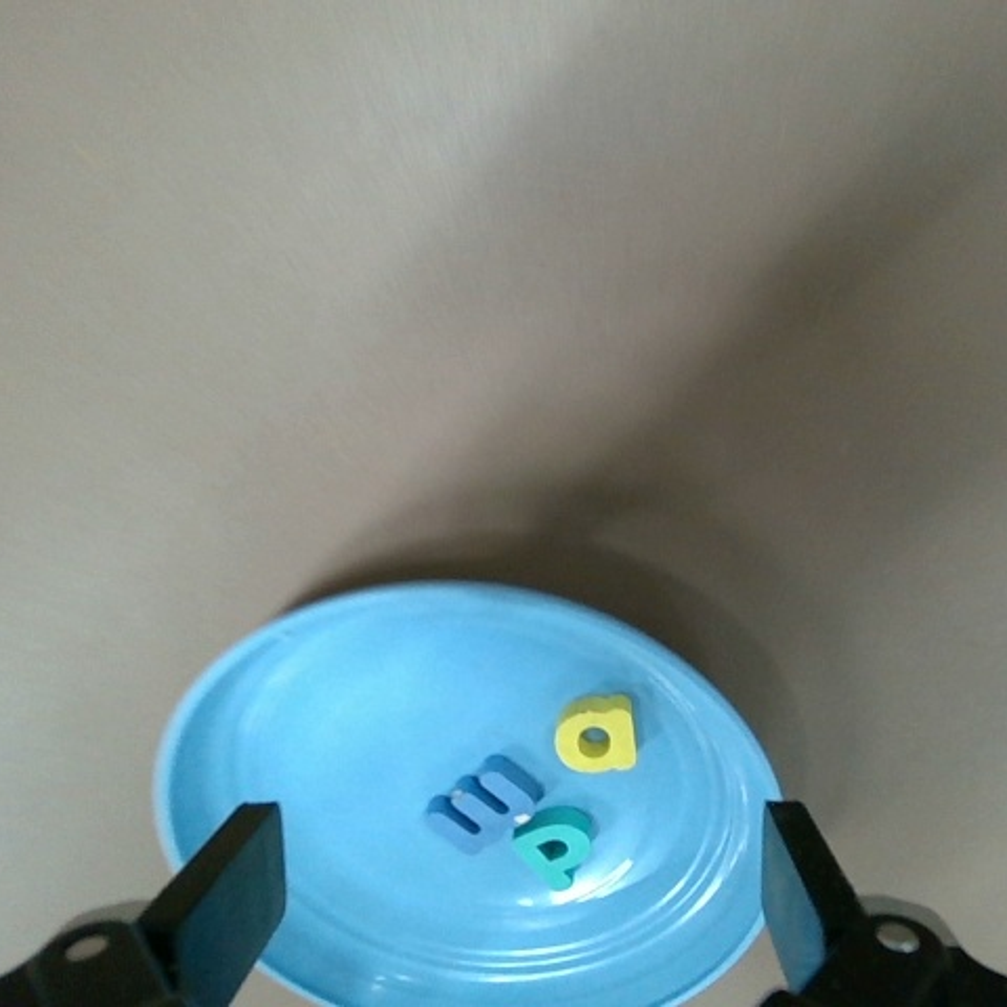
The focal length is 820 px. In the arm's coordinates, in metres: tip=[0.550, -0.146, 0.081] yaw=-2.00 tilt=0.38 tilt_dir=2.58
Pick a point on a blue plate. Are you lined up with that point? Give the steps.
Blue plate: pixel (296, 714)
Where the gripper would land: (553, 614)
Gap right in the picture ≈ -0.084 m
Gap up in the picture ≈ -0.043 m
Picture right, in the arm's axes = (cos(yaw), sin(yaw)) = (cos(-2.00), sin(-2.00)) = (-0.416, -0.909)
Picture up, in the arm's axes = (-sin(yaw), cos(yaw)) = (0.909, -0.416)
Move = gap right · picture right + gap up · picture up = -0.084 · (-0.416, -0.909) + (-0.043) · (0.909, -0.416) = (-0.004, 0.094) m
Target = tip + move = (0.550, -0.146) + (-0.004, 0.094) = (0.546, -0.052) m
Length of the move = √((-0.004)² + 0.094²) = 0.094 m
Lined up (within 0.02 m)? 0.094 ≥ 0.02, so no
